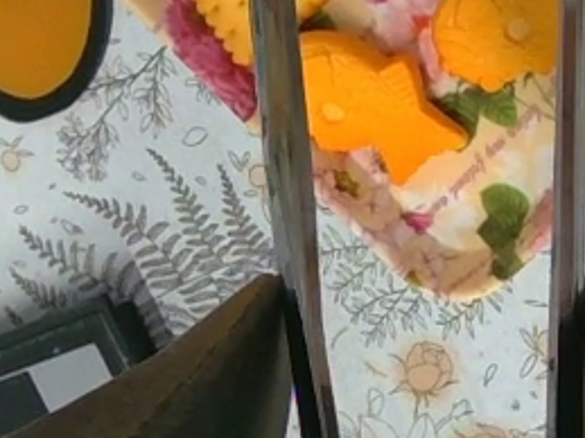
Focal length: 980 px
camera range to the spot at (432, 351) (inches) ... 13
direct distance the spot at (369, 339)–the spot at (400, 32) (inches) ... 4
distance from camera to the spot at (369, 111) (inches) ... 11
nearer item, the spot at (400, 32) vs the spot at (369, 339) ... spot at (400, 32)
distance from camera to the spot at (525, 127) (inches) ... 11
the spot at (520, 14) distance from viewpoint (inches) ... 10
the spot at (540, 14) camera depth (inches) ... 10
